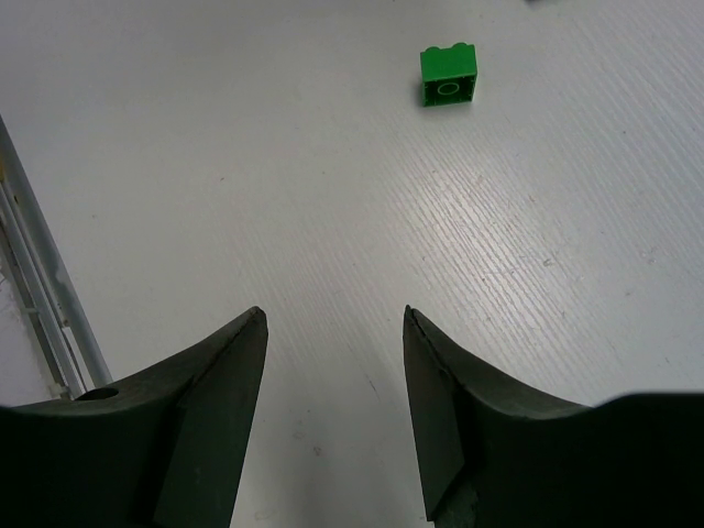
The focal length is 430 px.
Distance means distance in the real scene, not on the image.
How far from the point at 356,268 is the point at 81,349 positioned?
20.7cm

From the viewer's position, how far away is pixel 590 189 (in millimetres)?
257

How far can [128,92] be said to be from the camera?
322 mm

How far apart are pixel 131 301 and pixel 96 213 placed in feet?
0.24

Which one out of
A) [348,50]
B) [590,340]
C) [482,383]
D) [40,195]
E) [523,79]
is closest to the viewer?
[482,383]

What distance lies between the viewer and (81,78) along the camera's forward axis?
1.085ft

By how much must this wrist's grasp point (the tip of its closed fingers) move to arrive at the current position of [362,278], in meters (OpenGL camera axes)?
(0.013, 0.011, -0.124)

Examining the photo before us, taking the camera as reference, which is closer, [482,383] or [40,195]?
[482,383]

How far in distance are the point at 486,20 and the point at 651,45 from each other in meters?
0.10

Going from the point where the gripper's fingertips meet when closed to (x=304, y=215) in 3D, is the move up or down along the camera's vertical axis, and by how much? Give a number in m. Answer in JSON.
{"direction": "up", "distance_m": 0.053}

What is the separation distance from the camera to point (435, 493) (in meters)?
0.09

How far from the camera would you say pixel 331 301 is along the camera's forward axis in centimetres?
27.5

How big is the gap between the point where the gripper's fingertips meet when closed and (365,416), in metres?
0.14

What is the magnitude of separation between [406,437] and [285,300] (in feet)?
0.37

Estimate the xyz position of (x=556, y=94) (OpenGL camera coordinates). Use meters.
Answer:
(0.128, 0.111, -0.268)

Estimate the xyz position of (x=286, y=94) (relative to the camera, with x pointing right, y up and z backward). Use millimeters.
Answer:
(-46, 123, -299)

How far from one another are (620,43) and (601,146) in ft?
0.22

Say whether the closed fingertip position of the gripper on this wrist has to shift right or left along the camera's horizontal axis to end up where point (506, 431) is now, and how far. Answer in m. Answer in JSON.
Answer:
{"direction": "right", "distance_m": 0.025}

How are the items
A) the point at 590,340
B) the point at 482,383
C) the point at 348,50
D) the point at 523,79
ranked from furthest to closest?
the point at 348,50, the point at 523,79, the point at 590,340, the point at 482,383

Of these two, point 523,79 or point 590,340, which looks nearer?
point 590,340

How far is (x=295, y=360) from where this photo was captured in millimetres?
274

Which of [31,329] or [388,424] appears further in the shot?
[31,329]

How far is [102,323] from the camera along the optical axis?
0.30 meters

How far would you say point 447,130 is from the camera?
277 mm

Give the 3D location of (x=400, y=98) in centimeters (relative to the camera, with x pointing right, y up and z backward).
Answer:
(3.2, 11.4, -28.5)

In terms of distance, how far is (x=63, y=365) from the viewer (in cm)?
30.6

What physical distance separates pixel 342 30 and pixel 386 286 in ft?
0.60
